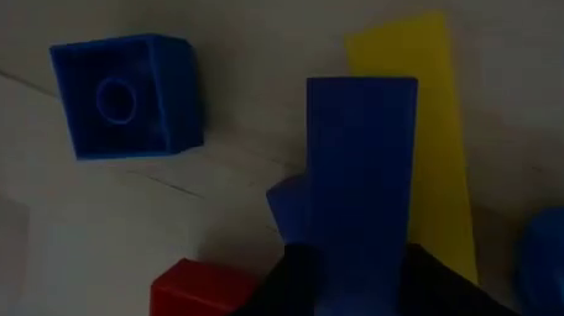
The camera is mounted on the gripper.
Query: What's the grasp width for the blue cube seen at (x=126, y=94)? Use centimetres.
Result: 3.8 cm
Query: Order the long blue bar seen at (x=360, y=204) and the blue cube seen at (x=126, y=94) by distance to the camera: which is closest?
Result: The long blue bar
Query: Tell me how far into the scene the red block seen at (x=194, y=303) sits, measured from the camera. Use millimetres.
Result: 121 mm
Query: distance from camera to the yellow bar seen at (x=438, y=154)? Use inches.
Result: 4.2 in
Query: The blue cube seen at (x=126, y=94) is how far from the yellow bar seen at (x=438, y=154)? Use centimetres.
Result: 9.0 cm
